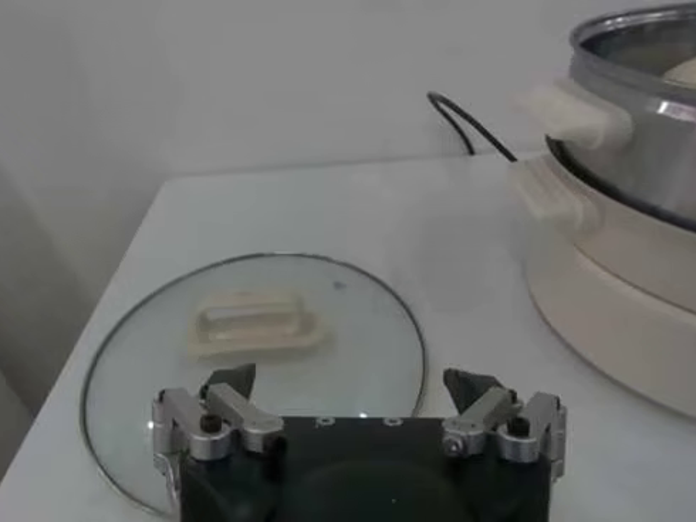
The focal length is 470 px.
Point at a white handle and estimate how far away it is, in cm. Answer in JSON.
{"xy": [584, 119], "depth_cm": 28.4}
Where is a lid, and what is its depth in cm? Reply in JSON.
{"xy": [290, 312], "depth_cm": 37.4}
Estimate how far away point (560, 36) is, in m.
0.61
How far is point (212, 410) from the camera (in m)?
0.17
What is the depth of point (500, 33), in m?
0.60
